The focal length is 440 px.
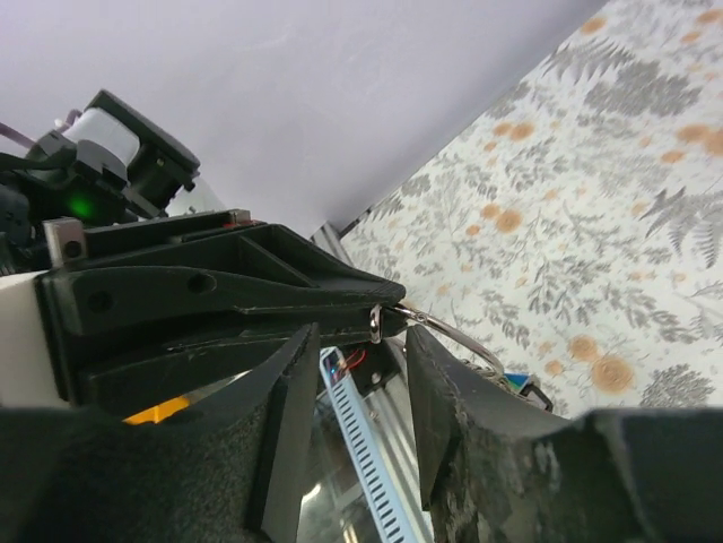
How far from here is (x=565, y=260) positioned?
555 mm

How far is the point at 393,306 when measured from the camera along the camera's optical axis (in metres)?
0.18

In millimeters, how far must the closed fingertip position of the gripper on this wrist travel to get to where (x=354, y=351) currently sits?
530

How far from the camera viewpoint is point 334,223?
0.93 m

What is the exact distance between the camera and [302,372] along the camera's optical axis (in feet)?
0.35

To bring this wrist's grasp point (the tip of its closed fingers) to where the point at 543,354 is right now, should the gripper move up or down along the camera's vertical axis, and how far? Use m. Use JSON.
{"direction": "down", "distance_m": 0.071}

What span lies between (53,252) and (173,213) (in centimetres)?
38.0

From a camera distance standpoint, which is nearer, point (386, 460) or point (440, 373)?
point (440, 373)

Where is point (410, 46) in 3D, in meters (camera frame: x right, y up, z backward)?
(0.078, 0.398, -0.763)

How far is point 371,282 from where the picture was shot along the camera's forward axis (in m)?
0.19

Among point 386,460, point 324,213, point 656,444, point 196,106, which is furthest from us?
point 324,213

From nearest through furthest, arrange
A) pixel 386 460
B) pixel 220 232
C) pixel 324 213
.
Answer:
1. pixel 220 232
2. pixel 386 460
3. pixel 324 213

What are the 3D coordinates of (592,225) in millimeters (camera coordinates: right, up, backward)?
(288, 65, -557)

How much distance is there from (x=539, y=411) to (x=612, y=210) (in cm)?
56.3

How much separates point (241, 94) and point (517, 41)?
1.701 feet

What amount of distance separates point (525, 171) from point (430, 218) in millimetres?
164

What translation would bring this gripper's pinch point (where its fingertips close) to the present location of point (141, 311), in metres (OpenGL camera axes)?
(-0.077, 0.006, -0.004)

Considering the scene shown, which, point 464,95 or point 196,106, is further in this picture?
point 464,95

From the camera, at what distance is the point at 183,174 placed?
496mm

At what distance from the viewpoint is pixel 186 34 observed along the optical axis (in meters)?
0.65

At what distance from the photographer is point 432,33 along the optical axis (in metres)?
0.76

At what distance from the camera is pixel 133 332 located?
0.16m

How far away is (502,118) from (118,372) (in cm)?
75.8

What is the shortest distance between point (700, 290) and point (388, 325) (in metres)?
0.43

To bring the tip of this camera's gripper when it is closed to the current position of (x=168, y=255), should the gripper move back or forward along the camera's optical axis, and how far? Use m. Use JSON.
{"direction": "forward", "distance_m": 0.022}

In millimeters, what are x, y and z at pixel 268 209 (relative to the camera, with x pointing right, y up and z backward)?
(-188, 130, -859)

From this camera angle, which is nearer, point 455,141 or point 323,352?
point 323,352
